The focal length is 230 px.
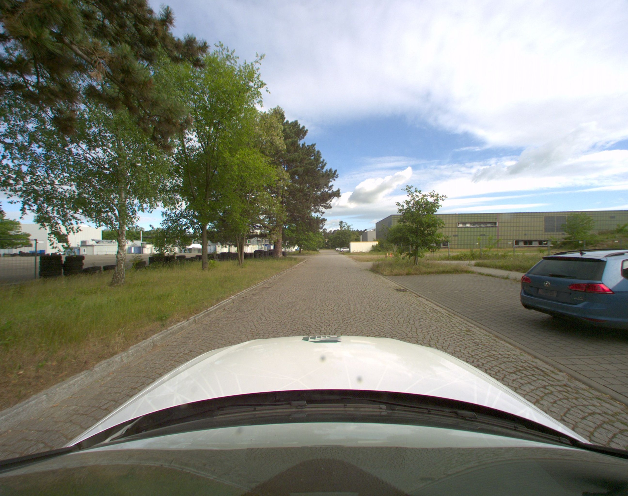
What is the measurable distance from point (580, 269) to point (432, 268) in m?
10.1

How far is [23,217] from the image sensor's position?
744 centimetres

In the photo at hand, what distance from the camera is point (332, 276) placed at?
1326cm

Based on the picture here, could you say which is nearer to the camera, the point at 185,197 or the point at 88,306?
the point at 88,306

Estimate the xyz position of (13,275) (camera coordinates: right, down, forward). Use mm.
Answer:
(-19361, 1847, 14924)

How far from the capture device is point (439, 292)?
836 centimetres

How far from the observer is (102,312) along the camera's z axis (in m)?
4.55

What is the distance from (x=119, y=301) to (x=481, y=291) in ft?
34.3

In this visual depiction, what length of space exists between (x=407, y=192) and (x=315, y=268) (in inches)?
336

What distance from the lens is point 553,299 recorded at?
4.37 m

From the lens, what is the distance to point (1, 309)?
190 inches

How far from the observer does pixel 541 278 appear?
15.1 ft

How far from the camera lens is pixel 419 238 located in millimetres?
14614

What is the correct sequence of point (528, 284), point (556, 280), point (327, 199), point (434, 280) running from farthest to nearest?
point (327, 199)
point (434, 280)
point (528, 284)
point (556, 280)

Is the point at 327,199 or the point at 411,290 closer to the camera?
the point at 411,290

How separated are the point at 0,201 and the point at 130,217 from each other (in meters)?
2.89

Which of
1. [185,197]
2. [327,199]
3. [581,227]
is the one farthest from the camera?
[581,227]

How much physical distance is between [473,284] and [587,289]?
604cm

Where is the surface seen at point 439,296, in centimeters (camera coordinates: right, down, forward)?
(399, 162, 776)

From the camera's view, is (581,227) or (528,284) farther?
(581,227)

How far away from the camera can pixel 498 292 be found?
26.0ft

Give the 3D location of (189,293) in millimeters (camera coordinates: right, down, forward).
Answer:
(-3833, 1381, 6971)

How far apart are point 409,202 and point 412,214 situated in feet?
3.05
